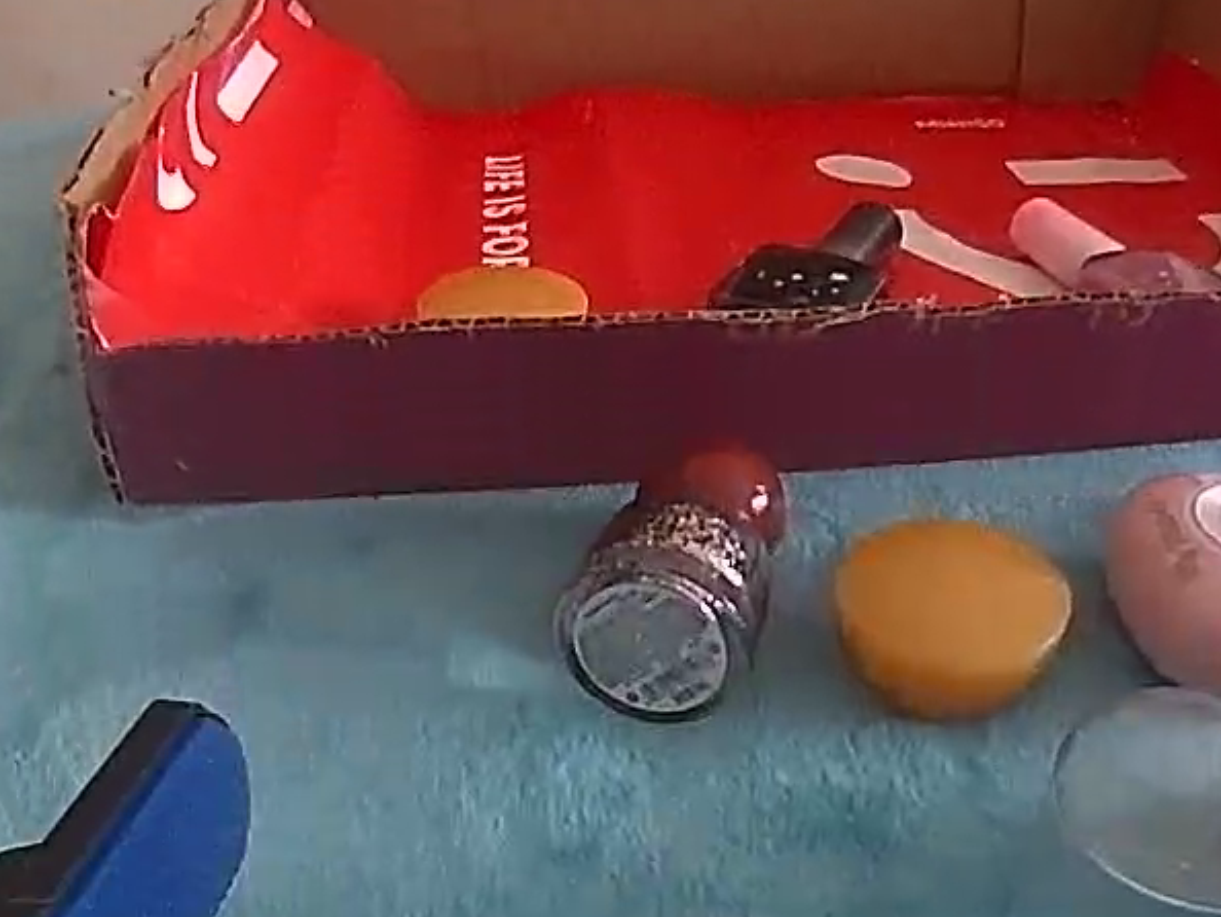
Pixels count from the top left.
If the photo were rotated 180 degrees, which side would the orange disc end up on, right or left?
left
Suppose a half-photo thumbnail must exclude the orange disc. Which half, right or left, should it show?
left
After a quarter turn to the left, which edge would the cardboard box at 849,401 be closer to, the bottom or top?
top
